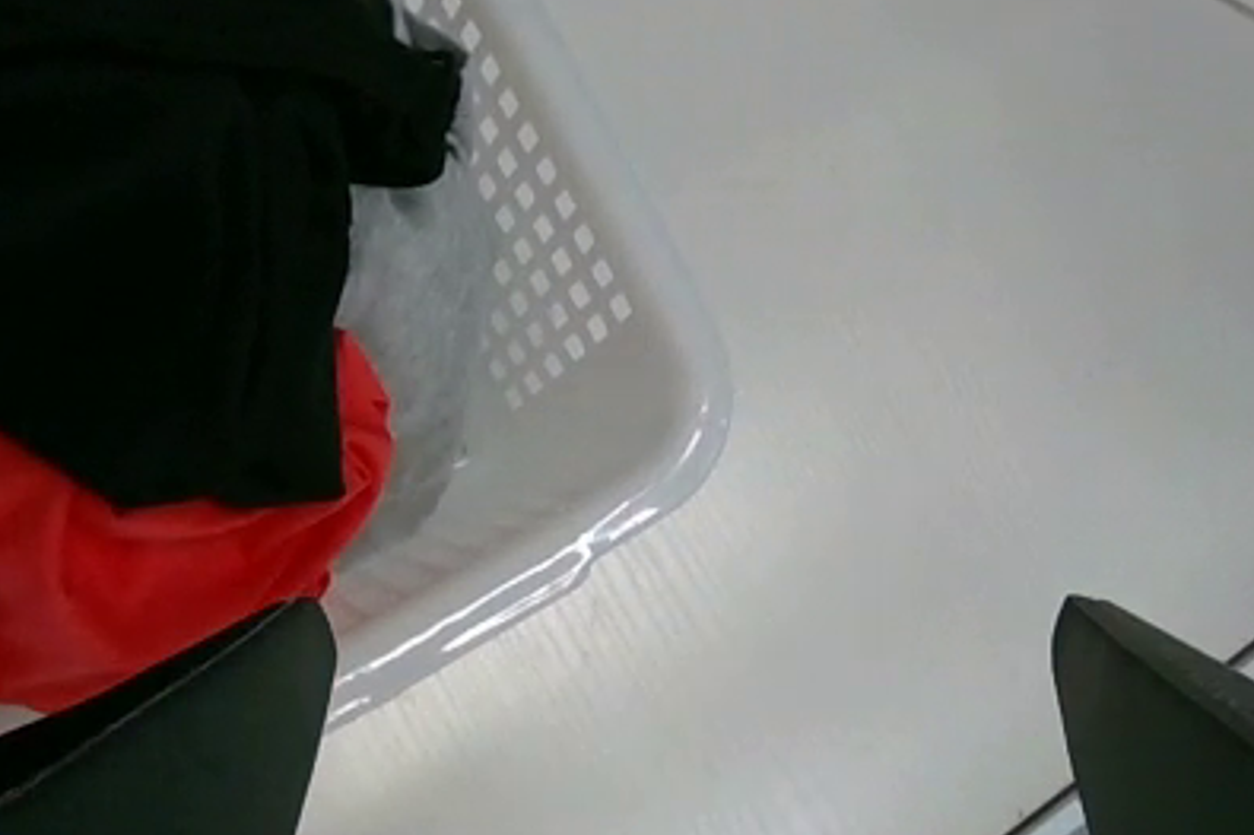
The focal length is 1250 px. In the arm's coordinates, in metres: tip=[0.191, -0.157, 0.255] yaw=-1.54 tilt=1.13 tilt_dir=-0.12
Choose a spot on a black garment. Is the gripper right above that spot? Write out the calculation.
Black garment: pixel (42, 90)
Where the gripper would land: (439, 703)
Offset right in the image ~ -0.094 m
Offset up in the image ~ 0.098 m
Image right, in the arm's axes = (cos(yaw), sin(yaw)) = (cos(-1.54), sin(-1.54)) = (0.031, -1.000)
Image up, in the arm's axes = (-sin(yaw), cos(yaw)) = (1.000, 0.031)
Move = offset right * image right + offset up * image up = -0.094 * (0.031, -1.000) + 0.098 * (1.000, 0.031) = (0.095, 0.097) m
Goal = tip + move = (0.191, -0.157) + (0.095, 0.097) = (0.286, -0.060) m
Distance to move = sqrt(0.095**2 + 0.097**2) = 0.136 m
Lined up (within 0.02 m)? 0.136 >= 0.02, so no
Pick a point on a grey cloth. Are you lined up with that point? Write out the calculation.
Grey cloth: pixel (423, 249)
Where the gripper would land: (439, 703)
Offset right in the image ~ -0.020 m
Offset up in the image ~ 0.113 m
Image right, in the arm's axes = (cos(yaw), sin(yaw)) = (cos(-1.54), sin(-1.54)) = (0.031, -1.000)
Image up, in the arm's axes = (-sin(yaw), cos(yaw)) = (1.000, 0.031)
Move = offset right * image right + offset up * image up = -0.020 * (0.031, -1.000) + 0.113 * (1.000, 0.031) = (0.112, 0.024) m
Goal = tip + move = (0.191, -0.157) + (0.112, 0.024) = (0.303, -0.133) m
Distance to move = sqrt(0.112**2 + 0.024**2) = 0.115 m
Lined up (within 0.02 m)? 0.115 >= 0.02, so no
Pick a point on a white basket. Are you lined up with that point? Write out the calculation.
White basket: pixel (601, 417)
Where the gripper would land: (439, 703)
Offset right in the image ~ 0.032 m
Offset up in the image ~ 0.075 m
Image right, in the arm's axes = (cos(yaw), sin(yaw)) = (cos(-1.54), sin(-1.54)) = (0.031, -1.000)
Image up, in the arm's axes = (-sin(yaw), cos(yaw)) = (1.000, 0.031)
Move = offset right * image right + offset up * image up = 0.032 * (0.031, -1.000) + 0.075 * (1.000, 0.031) = (0.076, -0.030) m
Goal = tip + move = (0.191, -0.157) + (0.076, -0.030) = (0.267, -0.187) m
Distance to move = sqrt(0.076**2 + (-0.030)**2) = 0.082 m
Lined up (within 0.02 m)? 0.082 >= 0.02, so no
